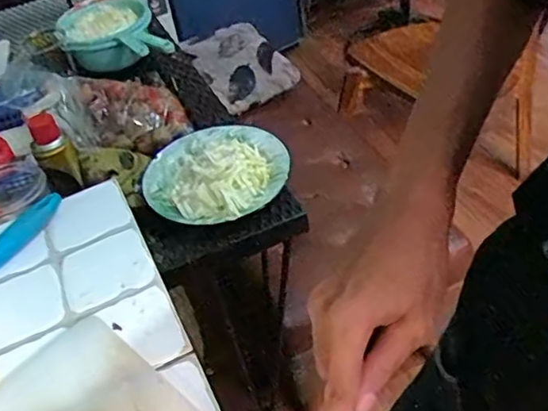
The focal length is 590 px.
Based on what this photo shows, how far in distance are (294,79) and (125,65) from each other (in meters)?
0.62

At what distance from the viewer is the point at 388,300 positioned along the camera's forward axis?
12.79 inches

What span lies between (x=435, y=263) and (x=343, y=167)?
1.08 metres

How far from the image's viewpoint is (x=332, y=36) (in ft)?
8.50

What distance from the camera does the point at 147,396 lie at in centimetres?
42.6

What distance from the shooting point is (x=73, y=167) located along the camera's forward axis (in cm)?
76.8

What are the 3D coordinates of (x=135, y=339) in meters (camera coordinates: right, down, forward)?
(-0.112, 0.108, 0.467)

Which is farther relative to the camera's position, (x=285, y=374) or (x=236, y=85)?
(x=236, y=85)

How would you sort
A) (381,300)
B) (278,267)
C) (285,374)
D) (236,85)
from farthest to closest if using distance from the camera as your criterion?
(236,85) > (285,374) > (278,267) > (381,300)

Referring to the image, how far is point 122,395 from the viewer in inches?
16.79

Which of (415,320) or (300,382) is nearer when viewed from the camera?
(415,320)

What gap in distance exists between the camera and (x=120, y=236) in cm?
55.0

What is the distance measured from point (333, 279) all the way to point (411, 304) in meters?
0.05

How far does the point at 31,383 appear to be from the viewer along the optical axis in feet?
1.44

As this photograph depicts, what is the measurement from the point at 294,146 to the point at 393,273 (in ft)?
3.68

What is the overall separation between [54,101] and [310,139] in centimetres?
73.0

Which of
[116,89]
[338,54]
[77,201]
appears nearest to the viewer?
[77,201]

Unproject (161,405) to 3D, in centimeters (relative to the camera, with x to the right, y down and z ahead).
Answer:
(-8.2, 14.5, 42.1)

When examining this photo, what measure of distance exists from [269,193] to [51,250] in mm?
334

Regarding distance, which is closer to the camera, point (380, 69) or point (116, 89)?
point (116, 89)

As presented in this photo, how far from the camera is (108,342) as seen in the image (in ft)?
1.52

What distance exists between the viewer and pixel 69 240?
1.812 feet

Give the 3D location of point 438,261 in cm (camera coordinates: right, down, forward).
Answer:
(9.5, 3.2, 34.1)
